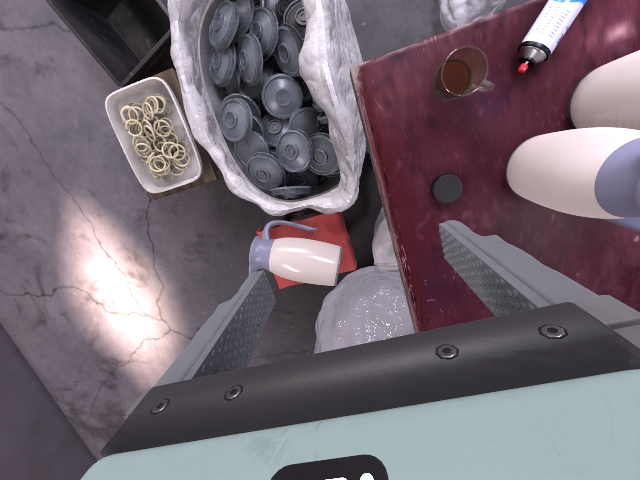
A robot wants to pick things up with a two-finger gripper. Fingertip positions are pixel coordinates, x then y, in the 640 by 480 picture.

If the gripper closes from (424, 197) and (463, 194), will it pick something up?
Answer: Yes

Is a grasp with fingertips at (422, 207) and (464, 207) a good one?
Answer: No

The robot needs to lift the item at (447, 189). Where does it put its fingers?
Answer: [[435, 204], [453, 169]]

